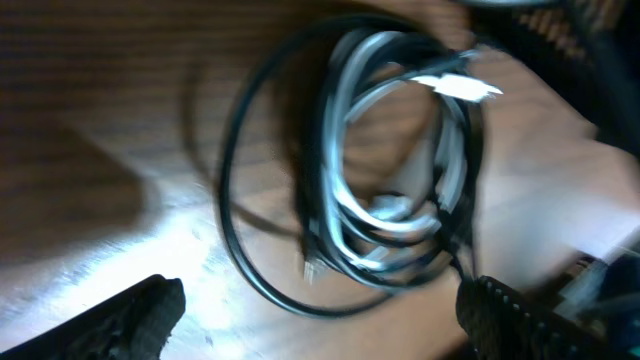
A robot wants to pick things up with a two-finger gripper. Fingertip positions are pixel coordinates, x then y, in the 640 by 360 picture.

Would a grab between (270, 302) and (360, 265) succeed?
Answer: No

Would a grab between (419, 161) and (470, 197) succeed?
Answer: Yes

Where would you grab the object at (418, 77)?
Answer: [[348, 287], [390, 189]]

